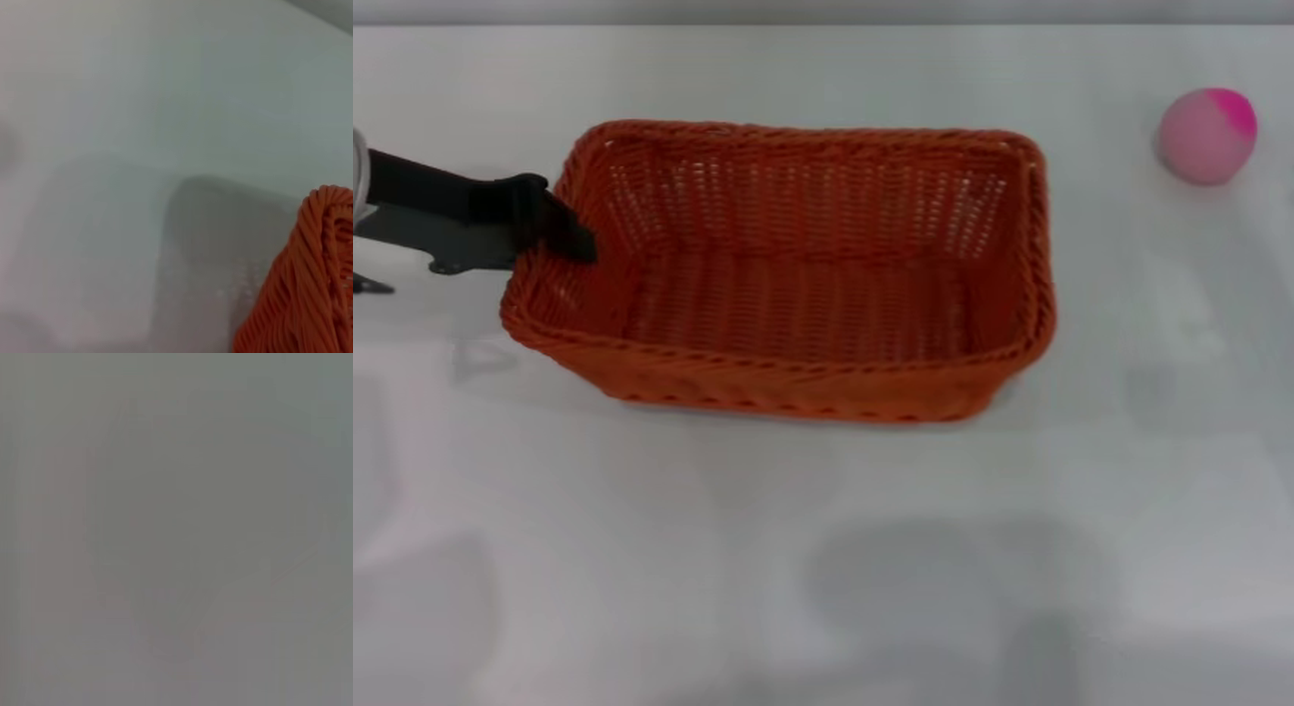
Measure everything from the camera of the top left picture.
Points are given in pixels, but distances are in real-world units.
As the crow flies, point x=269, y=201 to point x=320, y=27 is 16 centimetres.
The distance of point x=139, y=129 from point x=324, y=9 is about 22 centimetres.
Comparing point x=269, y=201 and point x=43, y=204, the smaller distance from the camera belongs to point x=43, y=204.
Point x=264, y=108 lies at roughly 33 centimetres from the camera.
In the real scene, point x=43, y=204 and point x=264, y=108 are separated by 16 centimetres, point to point.
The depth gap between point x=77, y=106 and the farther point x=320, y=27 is 13 centimetres.
